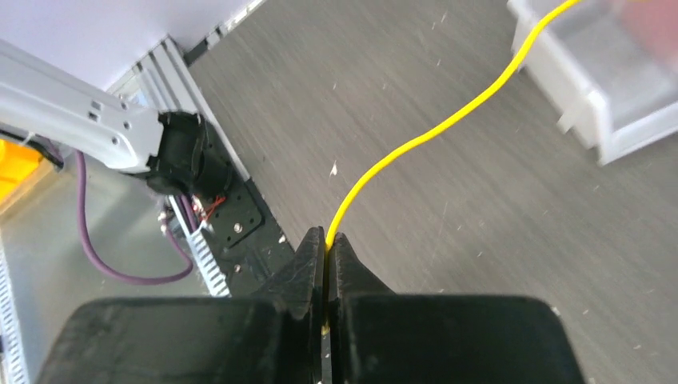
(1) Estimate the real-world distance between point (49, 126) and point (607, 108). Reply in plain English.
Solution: Somewhere around 0.464 m.
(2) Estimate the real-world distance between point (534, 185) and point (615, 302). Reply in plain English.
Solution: Somewhere around 0.129 m.
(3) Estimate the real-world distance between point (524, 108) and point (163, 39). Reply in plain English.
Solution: Somewhere around 0.598 m.
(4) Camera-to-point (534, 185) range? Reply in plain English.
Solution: I'd say 0.365 m.
